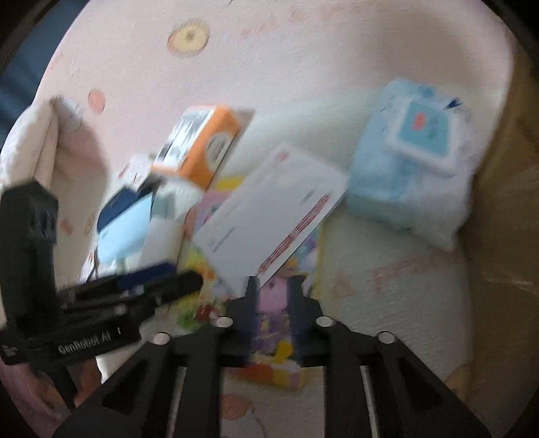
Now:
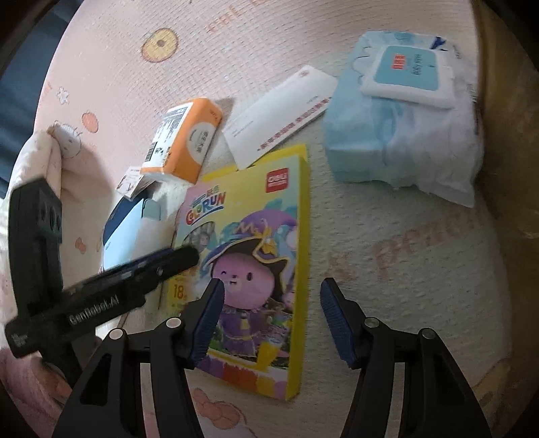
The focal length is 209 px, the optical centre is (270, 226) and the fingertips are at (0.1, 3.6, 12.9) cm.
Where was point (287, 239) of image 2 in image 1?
[307, 258]
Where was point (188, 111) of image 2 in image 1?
[209, 119]
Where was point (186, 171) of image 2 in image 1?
[200, 178]
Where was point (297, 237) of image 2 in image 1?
[316, 258]
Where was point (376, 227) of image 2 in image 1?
[376, 256]
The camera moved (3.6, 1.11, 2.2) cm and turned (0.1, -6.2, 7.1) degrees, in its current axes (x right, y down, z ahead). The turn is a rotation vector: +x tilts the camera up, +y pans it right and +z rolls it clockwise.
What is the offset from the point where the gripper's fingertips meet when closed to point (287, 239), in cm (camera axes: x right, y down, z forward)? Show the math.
Match in image 1: (307, 258)
Lens distortion: small
With the camera's turn undone = (307, 258) rotated by (-0.1, 6.2, -7.1) degrees = (335, 253)
Parallax in x = 335 - 287 = 48 px
Pixels from centre = 335 - 270 = 65 px
Depth = (focal length * move right - pixels from centre * move ahead) / parallax = (209 * 3.6 - 65 * 2.2) / 48 = (752.4 - 143) / 48 = 609.4 / 48 = 12.7 cm
Right of the camera = (x - centre x) * depth / focal length = (287 - 270) * 12.7 / 209 = 1.0 cm
Down from the camera = (y - centre y) * depth / focal length = (239 - 226) * 12.7 / 209 = 0.8 cm
From the fingertips = (right, down, depth) - fingertips = (1.0, 0.8, 12.7) - (0.1, 3.6, 12.9) = (0.9, -2.8, -0.2) cm
Between the fingers? no
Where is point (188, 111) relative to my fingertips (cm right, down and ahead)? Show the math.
Match in image 1: (209, 119)
Lens distortion: too large to triangulate
Depth by eye ≈ 22.4 cm
Right of the camera ≈ -10.5 cm
Down from the camera ≈ -14.9 cm
From the fingertips = (right, down, depth) - fingertips = (-10.5, -14.9, 22.4) - (0.1, 3.6, 12.9) = (-10.6, -18.5, 9.5) cm
Between the fingers? no
